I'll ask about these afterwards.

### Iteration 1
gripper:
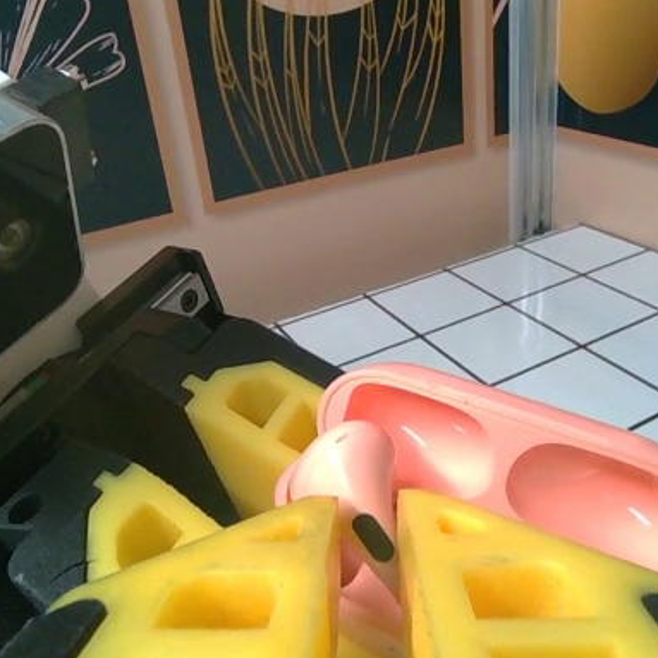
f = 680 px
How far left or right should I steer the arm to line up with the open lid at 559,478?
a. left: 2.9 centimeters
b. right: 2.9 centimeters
b

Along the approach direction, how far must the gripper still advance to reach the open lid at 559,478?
0.9 centimeters


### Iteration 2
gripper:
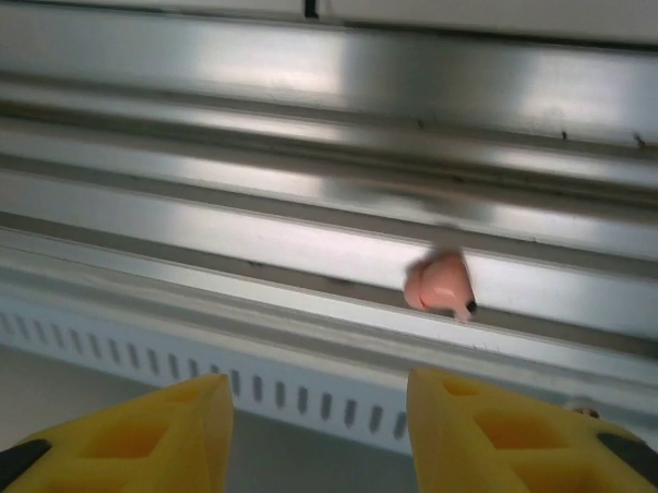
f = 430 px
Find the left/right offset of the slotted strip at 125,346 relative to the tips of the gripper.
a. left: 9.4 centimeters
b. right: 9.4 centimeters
a

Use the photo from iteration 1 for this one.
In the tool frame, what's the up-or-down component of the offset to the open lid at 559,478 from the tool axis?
Up: 0.1 centimeters

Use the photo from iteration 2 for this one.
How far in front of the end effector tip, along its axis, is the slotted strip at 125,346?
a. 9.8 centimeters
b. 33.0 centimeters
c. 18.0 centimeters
a

